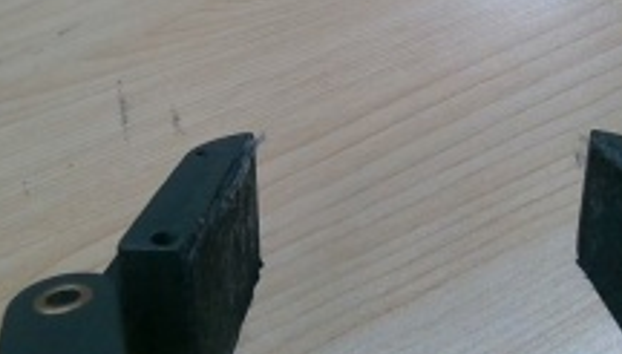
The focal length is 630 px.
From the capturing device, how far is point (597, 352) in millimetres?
164

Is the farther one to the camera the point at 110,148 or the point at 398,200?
the point at 110,148

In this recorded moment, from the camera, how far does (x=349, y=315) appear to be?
188mm

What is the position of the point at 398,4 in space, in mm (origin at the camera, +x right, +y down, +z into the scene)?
(38, -75, 267)

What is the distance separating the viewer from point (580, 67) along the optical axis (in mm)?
222

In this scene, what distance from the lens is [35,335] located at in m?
0.066

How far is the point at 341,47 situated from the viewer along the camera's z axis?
0.848 feet

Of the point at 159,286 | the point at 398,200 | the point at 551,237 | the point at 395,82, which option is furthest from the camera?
the point at 395,82

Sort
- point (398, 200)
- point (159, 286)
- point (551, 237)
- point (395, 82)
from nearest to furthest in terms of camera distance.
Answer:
point (159, 286) → point (551, 237) → point (398, 200) → point (395, 82)

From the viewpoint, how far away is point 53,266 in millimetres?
226

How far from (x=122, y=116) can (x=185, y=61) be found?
0.120ft

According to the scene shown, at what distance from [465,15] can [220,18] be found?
0.368 feet

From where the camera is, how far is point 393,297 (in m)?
0.188

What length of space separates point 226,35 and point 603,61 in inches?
6.26

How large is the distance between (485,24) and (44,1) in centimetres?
22.9

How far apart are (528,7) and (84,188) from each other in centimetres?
19.0

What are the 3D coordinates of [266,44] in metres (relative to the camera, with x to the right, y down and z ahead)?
(-0.019, -0.058, 0.271)

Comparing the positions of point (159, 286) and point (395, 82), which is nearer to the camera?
point (159, 286)

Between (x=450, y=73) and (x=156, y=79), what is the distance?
0.126 metres

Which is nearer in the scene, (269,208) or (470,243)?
(470,243)

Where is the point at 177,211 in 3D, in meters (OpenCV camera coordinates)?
(-0.017, 0.004, 0.082)

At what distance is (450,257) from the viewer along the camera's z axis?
0.626 ft

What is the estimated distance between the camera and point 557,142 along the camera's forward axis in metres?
0.206
